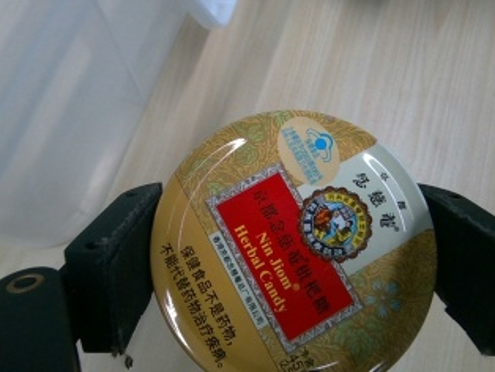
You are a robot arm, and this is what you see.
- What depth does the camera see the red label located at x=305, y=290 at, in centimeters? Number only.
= 7.7
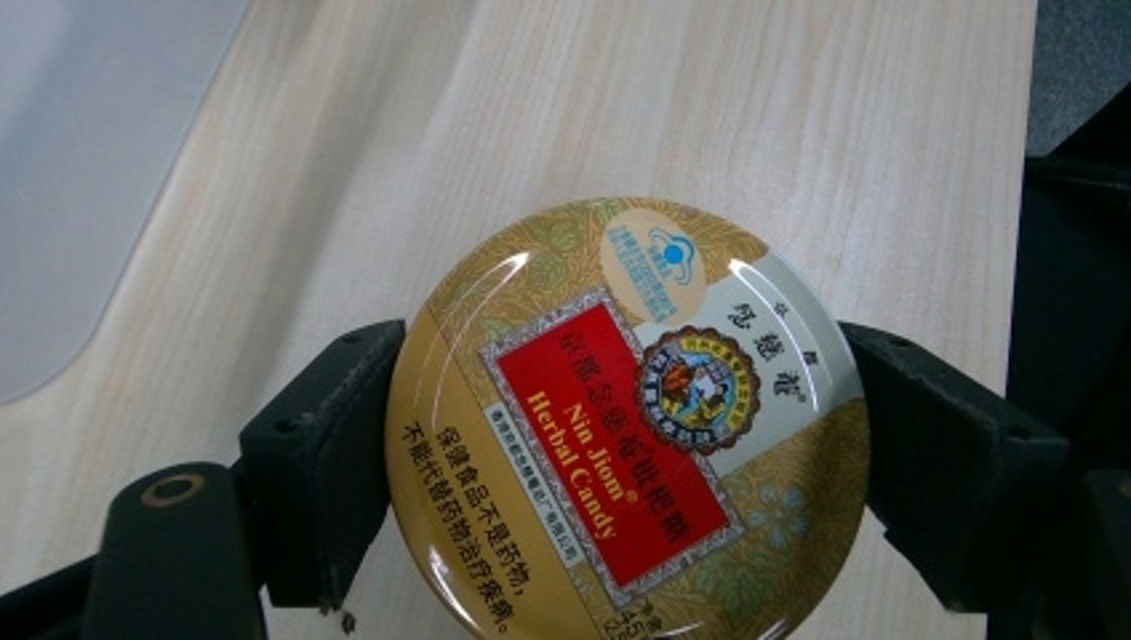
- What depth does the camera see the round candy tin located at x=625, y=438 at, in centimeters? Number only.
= 7.7
